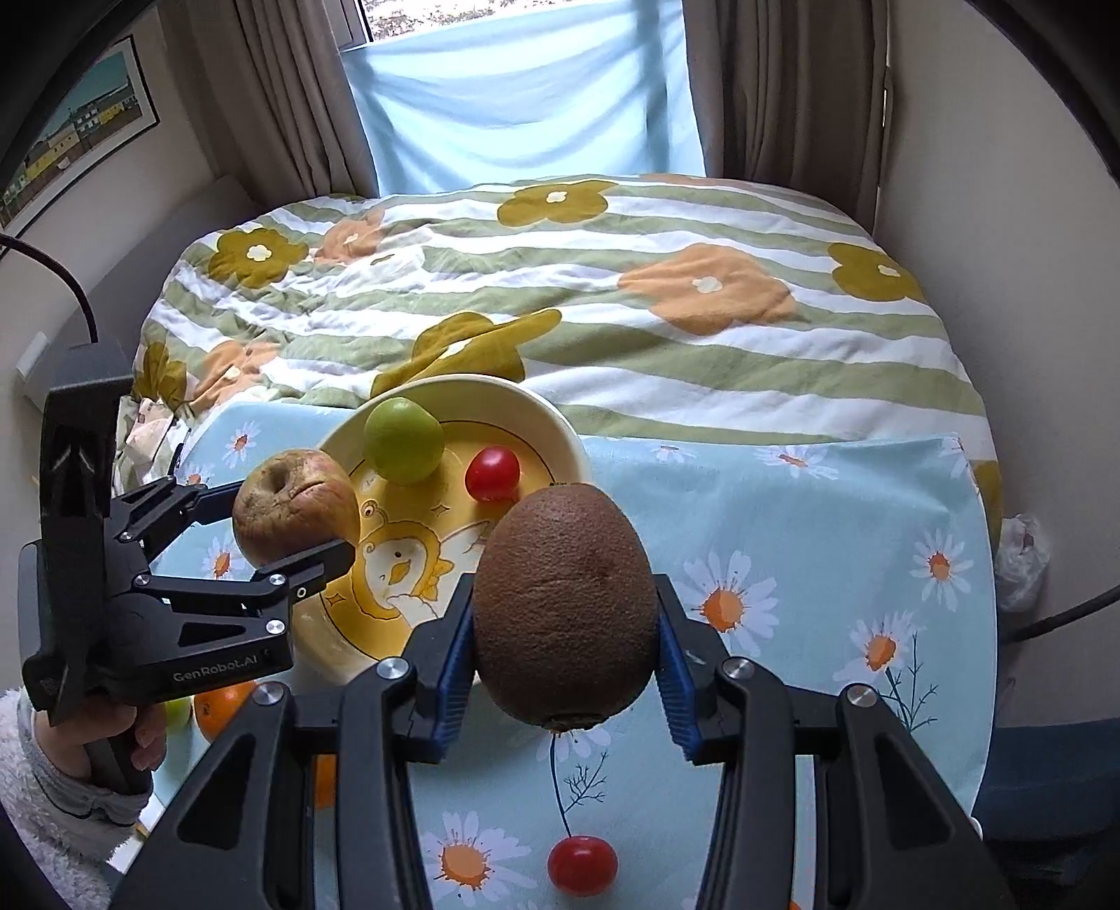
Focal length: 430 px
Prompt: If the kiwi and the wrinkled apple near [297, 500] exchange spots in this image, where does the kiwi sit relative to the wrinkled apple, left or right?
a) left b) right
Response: a

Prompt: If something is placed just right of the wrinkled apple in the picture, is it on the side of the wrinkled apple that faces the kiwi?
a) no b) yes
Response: b

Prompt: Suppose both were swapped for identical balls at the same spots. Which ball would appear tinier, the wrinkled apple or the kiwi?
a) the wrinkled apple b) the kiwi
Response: a

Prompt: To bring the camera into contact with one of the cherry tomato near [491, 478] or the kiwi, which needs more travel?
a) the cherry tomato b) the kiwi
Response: a

